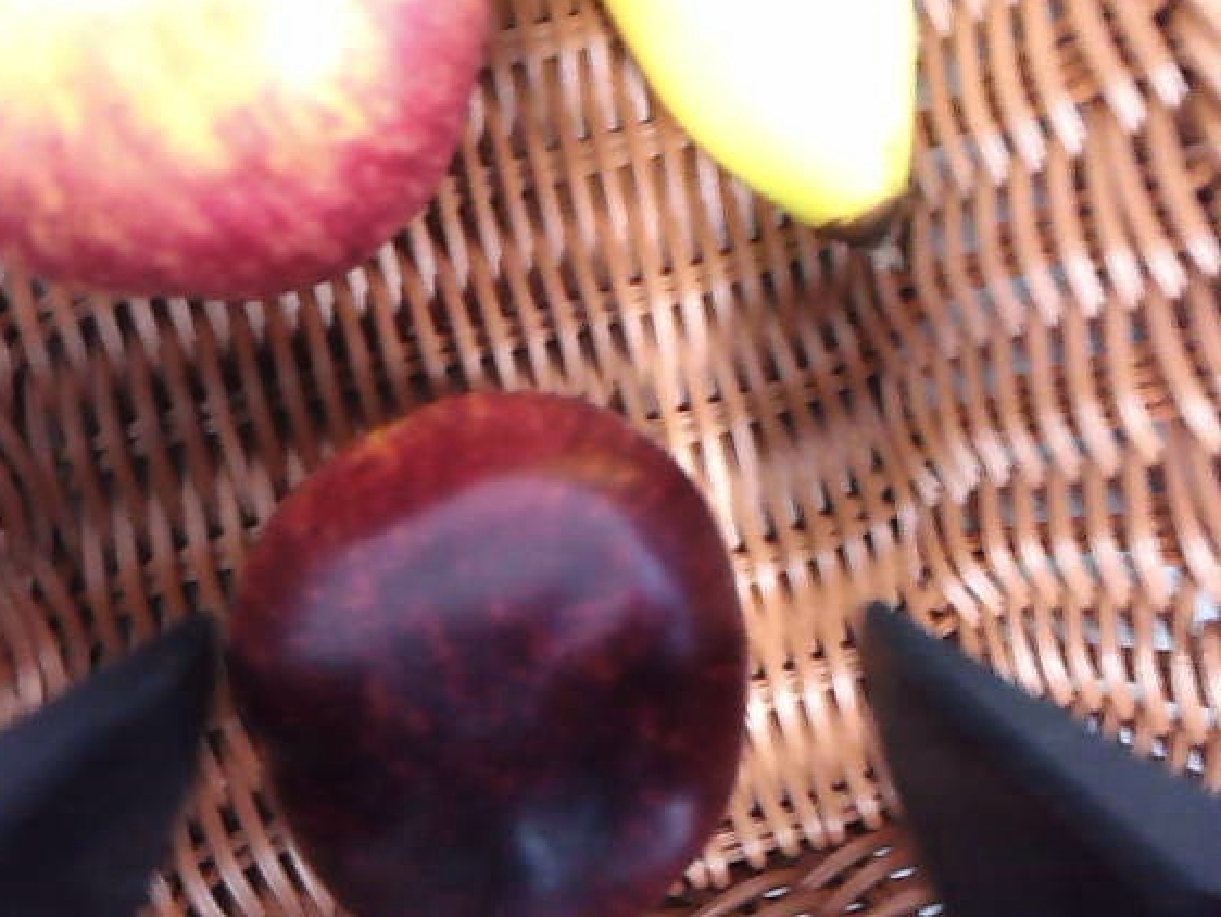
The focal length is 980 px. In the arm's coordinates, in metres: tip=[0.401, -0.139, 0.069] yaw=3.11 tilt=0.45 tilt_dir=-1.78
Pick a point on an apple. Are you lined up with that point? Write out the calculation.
Apple: pixel (489, 666)
Spot straight below the gripper: (549, 633)
Offset right in the picture ≈ -0.008 m
Offset up in the picture ≈ 0.001 m
Picture right, in the arm's axes = (cos(yaw), sin(yaw)) = (cos(3.11), sin(3.11)) = (-1.000, 0.032)
Picture up, in the arm's axes = (-sin(yaw), cos(yaw)) = (-0.032, -1.000)
Move = offset right × picture right + offset up × picture up = -0.008 × (-1.000, 0.032) + 0.001 × (-0.032, -1.000) = (0.008, -0.001) m
Target = tip + move = (0.401, -0.139) + (0.008, -0.001) = (0.409, -0.140) m
Distance to move = √(0.008² + (-0.001)²) = 0.008 m
Lined up (within 0.02 m)? 0.008 < 0.02, so yes
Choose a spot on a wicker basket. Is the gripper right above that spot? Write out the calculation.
Wicker basket: pixel (963, 426)
Spot straight below the gripper: (549, 633)
Offset right in the picture ≈ 0.066 m
Offset up in the picture ≈ 0.027 m
Picture right, in the arm's axes = (cos(yaw), sin(yaw)) = (cos(3.11), sin(3.11)) = (-1.000, 0.032)
Picture up, in the arm's axes = (-sin(yaw), cos(yaw)) = (-0.032, -1.000)
Move = offset right × picture right + offset up × picture up = 0.066 × (-1.000, 0.032) + 0.027 × (-0.032, -1.000) = (-0.067, -0.025) m
Target = tip + move = (0.401, -0.139) + (-0.067, -0.025) = (0.334, -0.164) m
Distance to move = √((-0.067)² + (-0.025)²) = 0.072 m
Lined up (within 0.02 m)? 0.072 ≥ 0.02, so no
